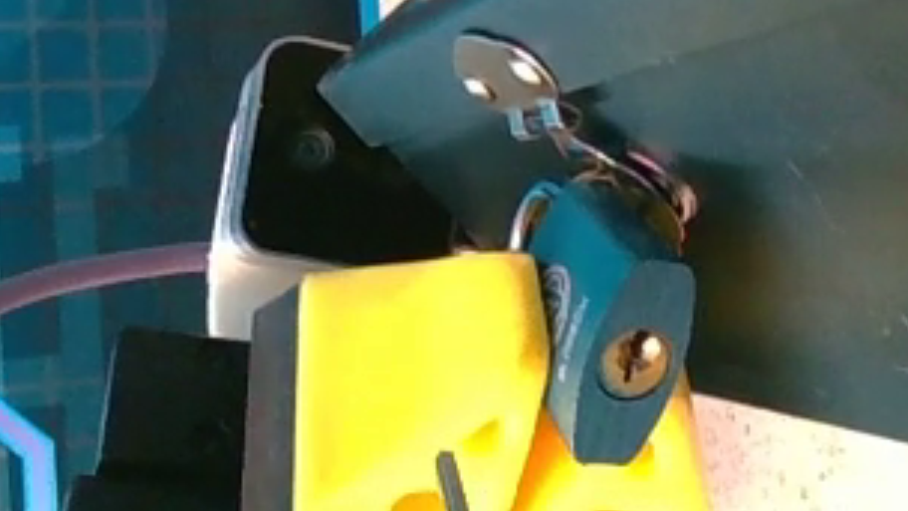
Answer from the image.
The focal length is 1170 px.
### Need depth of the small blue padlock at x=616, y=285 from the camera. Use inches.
It's about 4.8 inches away.

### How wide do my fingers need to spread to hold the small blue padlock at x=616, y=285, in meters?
Around 0.016 meters across.

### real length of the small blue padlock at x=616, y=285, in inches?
I'd say 1.2 inches.

